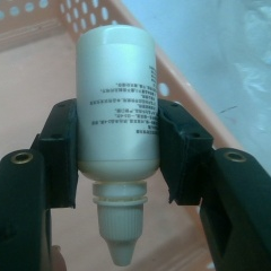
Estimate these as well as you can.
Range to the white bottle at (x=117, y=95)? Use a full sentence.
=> The z-distance from the camera to the white bottle at (x=117, y=95) is 0.089 meters.
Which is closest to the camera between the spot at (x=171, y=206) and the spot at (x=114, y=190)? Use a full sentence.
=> Between the spot at (x=114, y=190) and the spot at (x=171, y=206), the nearer to the camera turns out to be the spot at (x=114, y=190).
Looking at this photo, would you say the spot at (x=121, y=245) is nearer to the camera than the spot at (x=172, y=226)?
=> yes
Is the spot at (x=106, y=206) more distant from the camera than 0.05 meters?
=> yes
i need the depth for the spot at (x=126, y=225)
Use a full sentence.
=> The spot at (x=126, y=225) appears at a camera distance of 0.090 meters.
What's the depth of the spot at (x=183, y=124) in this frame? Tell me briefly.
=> The scene depth at the spot at (x=183, y=124) is 0.087 meters.
